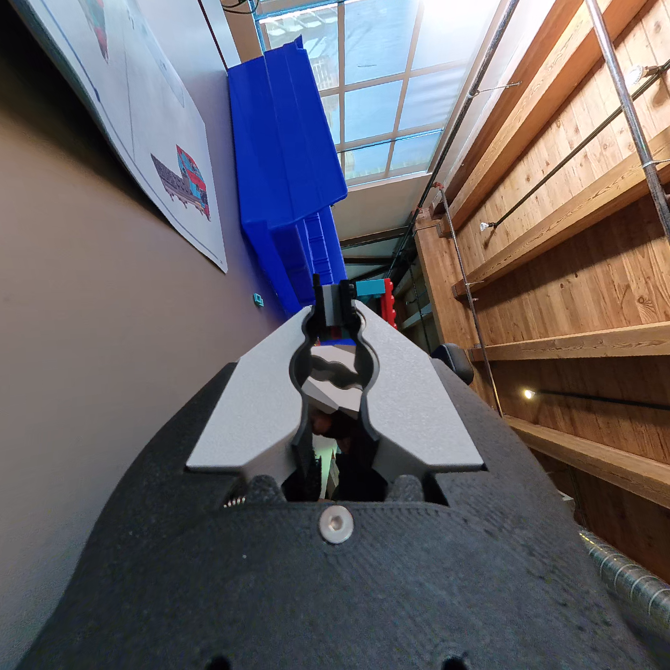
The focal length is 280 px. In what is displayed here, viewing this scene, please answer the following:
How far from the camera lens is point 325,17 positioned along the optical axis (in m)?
2.259

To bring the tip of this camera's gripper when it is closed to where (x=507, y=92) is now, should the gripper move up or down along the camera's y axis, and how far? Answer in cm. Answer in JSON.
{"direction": "up", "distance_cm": 255.7}

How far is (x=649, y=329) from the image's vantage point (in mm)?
2082

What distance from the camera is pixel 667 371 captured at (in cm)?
228.0

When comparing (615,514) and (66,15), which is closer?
(66,15)

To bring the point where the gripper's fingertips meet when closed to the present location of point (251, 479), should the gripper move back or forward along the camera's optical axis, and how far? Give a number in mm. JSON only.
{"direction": "back", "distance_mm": 89}

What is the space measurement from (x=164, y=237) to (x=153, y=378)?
6.9cm

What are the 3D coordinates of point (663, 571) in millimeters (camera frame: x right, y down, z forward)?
(3112, 2240, 2663)

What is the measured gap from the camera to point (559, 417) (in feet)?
11.702

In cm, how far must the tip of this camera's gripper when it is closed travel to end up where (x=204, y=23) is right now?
37.0

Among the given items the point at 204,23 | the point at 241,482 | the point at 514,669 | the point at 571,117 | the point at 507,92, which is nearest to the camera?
the point at 514,669

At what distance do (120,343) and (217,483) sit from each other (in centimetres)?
6.3

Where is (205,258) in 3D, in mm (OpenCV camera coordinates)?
(-80, -47, 173)

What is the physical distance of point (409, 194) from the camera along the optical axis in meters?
4.772

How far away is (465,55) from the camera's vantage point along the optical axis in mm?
2739

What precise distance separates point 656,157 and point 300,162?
2785 mm

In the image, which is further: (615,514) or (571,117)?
(615,514)

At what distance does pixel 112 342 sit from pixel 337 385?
22.7 cm

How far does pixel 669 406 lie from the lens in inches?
90.29

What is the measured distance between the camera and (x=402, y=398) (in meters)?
0.080

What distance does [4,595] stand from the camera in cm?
5.2

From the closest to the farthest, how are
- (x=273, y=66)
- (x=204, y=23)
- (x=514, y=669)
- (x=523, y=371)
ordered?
(x=514, y=669) → (x=204, y=23) → (x=273, y=66) → (x=523, y=371)

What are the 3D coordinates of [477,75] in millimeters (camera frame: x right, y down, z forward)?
(1343, -2445, 2649)

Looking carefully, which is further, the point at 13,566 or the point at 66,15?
the point at 66,15

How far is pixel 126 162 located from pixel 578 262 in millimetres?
3824

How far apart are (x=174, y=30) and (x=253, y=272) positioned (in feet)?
0.587

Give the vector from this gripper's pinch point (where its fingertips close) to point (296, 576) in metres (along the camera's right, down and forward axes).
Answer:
(-0.006, 0.054, -0.108)
